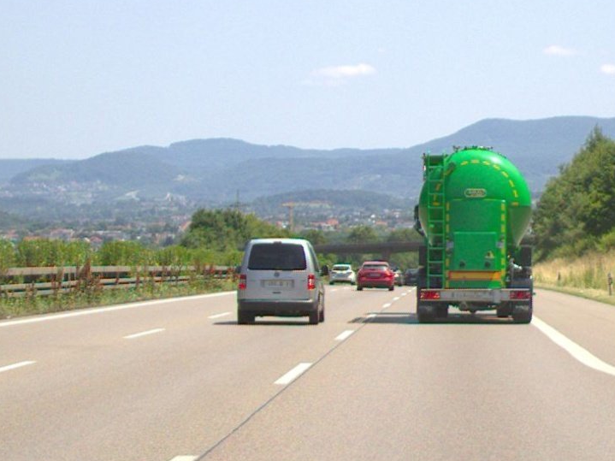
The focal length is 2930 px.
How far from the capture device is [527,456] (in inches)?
860

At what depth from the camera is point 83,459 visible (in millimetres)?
21150

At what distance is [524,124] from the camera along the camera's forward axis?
6330 centimetres

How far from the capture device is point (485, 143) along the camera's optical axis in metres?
63.8

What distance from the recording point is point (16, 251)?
69948mm

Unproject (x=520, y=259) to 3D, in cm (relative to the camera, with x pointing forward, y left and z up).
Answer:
(6287, -458, -62)

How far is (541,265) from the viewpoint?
62.9 m

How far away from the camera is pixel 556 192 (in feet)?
209

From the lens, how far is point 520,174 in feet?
208

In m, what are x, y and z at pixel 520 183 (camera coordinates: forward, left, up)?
(63.23, -4.60, 1.01)

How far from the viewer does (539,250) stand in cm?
6411

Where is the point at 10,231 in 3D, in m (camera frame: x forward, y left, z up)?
(70.14, 7.08, -0.02)
